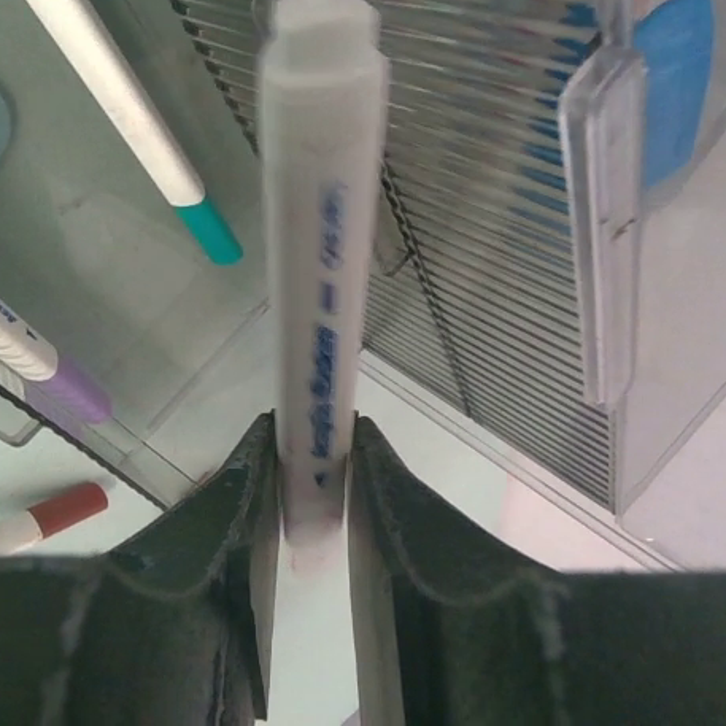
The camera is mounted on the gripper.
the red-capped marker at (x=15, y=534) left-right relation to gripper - left
